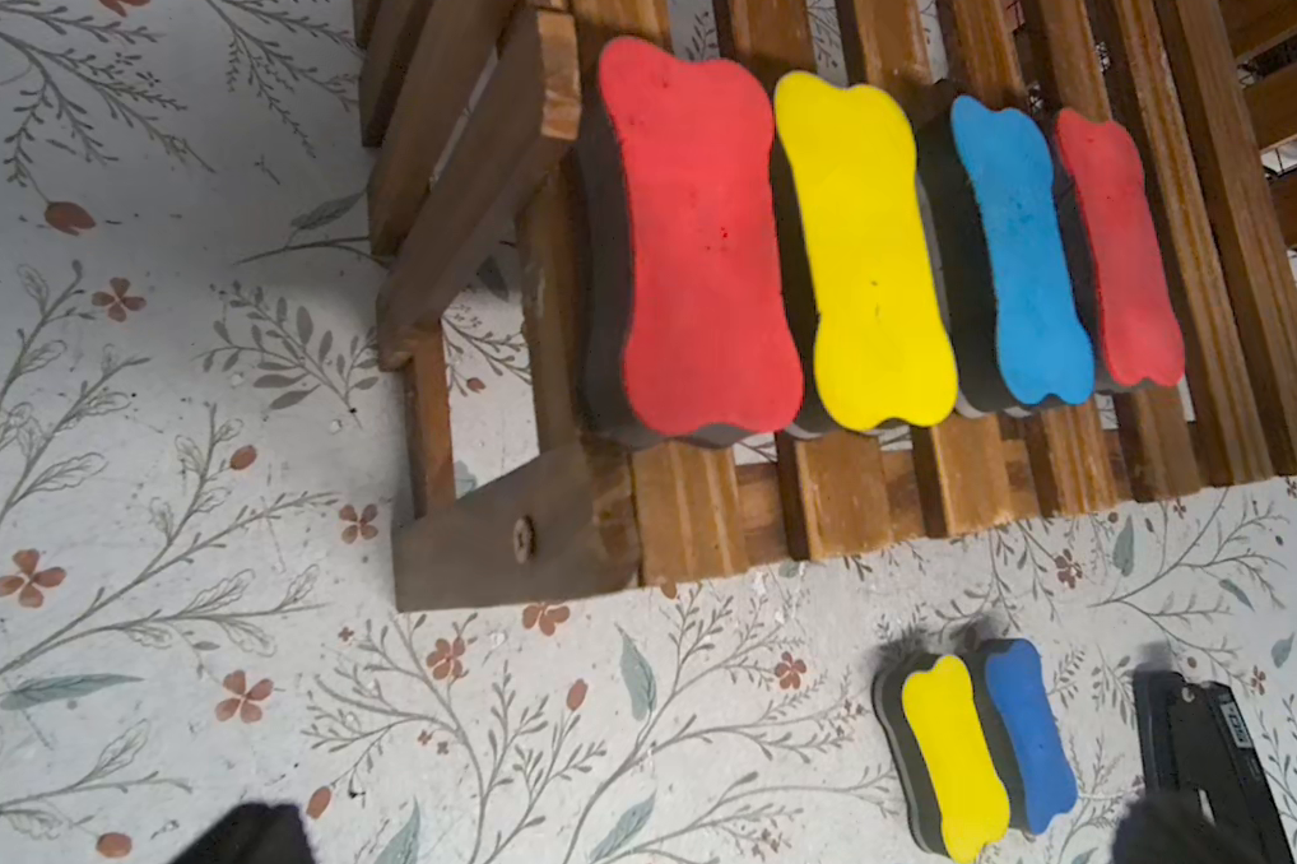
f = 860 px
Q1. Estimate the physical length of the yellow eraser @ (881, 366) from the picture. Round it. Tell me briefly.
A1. Around 7 centimeters long.

